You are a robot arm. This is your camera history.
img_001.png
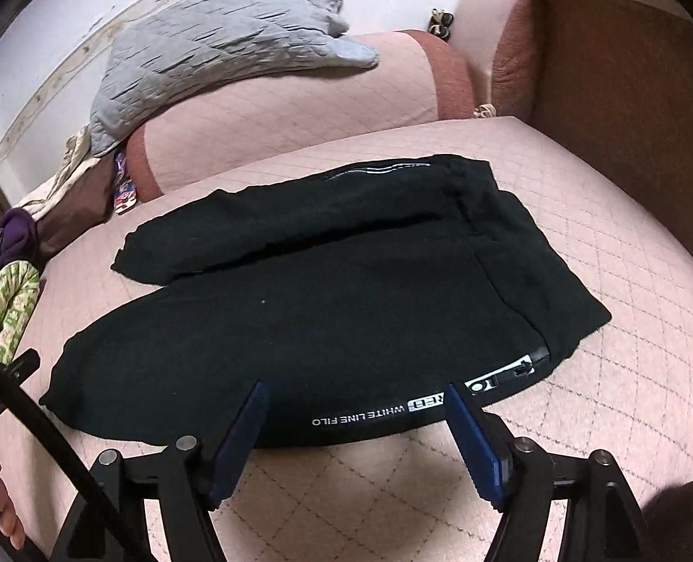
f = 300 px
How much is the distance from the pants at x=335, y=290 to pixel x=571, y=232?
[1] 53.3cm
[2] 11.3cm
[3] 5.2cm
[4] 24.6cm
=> [4] 24.6cm
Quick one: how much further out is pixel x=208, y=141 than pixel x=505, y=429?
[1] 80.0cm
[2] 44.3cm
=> [2] 44.3cm
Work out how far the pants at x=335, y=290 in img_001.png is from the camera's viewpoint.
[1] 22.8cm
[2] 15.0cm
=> [1] 22.8cm
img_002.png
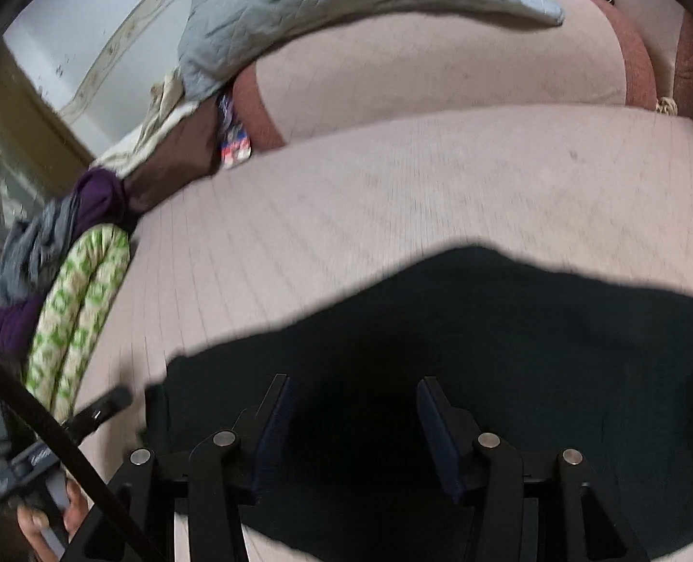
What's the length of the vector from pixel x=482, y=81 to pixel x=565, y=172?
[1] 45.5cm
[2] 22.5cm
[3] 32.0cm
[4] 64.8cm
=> [2] 22.5cm
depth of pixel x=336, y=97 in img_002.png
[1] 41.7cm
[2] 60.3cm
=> [1] 41.7cm
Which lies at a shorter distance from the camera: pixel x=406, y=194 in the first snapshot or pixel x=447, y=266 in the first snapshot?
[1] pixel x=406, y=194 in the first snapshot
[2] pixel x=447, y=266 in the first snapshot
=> [2] pixel x=447, y=266 in the first snapshot
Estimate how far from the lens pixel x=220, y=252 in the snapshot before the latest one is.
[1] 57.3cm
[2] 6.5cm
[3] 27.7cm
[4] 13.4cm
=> [3] 27.7cm
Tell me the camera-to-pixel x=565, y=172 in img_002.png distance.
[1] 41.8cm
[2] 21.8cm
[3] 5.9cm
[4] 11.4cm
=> [2] 21.8cm
